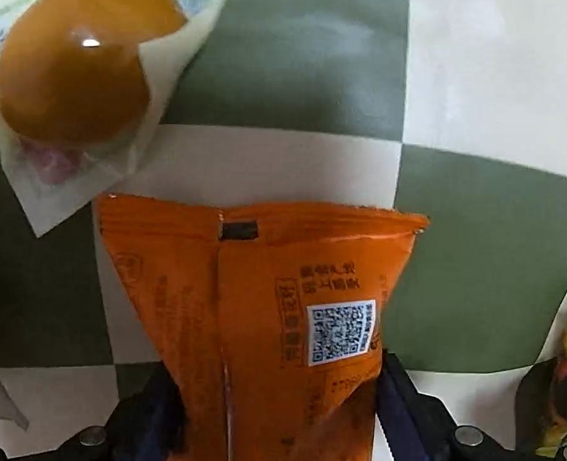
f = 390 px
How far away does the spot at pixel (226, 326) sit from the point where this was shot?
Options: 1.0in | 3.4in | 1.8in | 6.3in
3.4in
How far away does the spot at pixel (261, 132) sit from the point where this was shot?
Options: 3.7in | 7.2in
3.7in
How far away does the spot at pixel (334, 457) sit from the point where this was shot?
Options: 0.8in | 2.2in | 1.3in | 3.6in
3.6in
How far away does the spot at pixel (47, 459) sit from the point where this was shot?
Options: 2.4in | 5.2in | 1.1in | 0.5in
2.4in
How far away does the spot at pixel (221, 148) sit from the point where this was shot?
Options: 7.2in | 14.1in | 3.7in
3.7in
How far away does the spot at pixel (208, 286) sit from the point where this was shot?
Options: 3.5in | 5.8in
3.5in
